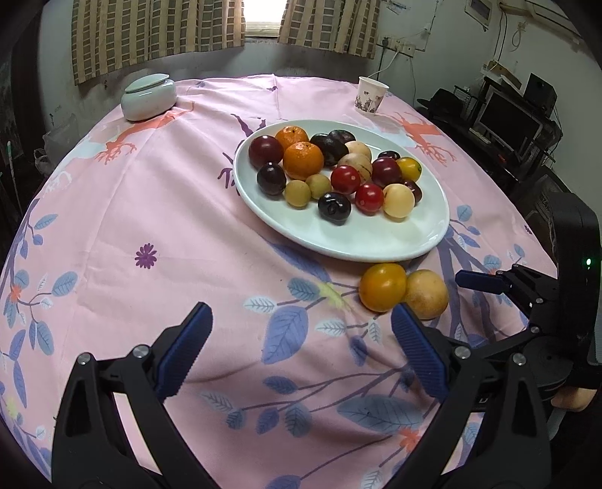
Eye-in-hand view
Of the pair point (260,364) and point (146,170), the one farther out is point (146,170).
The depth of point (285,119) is 373mm.
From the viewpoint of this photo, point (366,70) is 961mm away.
